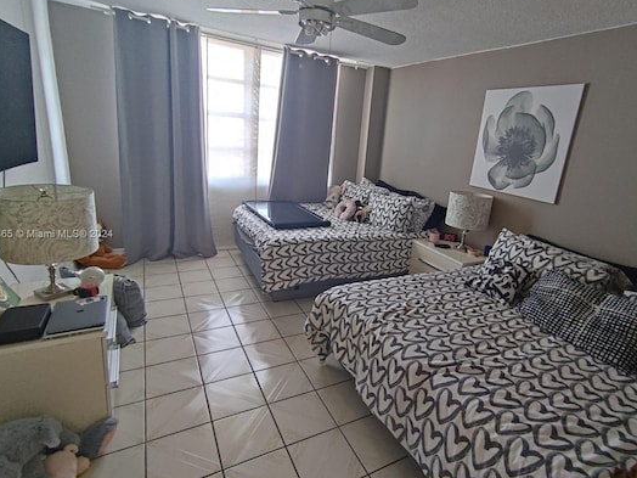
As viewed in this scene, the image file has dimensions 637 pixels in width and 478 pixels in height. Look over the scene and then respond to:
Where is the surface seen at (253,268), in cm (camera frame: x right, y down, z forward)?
(-60, 28, 338)

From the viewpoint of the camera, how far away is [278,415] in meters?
1.90

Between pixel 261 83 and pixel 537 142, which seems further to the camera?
pixel 261 83

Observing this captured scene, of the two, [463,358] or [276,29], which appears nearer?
[463,358]

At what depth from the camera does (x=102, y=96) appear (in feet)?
11.2

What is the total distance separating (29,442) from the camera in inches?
55.7

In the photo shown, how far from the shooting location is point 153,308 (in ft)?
9.47

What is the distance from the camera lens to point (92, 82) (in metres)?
3.35

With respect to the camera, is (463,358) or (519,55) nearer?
(463,358)

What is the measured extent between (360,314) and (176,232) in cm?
260

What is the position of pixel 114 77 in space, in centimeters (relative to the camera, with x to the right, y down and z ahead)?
(-186, -150, 336)

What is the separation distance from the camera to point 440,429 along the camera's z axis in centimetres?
135

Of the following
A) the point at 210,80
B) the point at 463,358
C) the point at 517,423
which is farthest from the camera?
the point at 210,80

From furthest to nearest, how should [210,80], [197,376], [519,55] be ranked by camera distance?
1. [210,80]
2. [519,55]
3. [197,376]

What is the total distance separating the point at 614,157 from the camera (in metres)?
2.07

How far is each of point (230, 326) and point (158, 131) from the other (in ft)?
6.68

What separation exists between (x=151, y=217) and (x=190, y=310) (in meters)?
1.31

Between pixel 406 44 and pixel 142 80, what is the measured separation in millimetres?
2425

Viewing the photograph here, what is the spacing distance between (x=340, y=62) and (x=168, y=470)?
4.15 meters

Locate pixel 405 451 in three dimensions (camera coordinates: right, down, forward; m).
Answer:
(0.45, 1.07, 1.74)

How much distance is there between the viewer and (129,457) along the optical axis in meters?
1.65

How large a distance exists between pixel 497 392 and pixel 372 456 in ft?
2.37

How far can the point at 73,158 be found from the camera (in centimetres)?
347
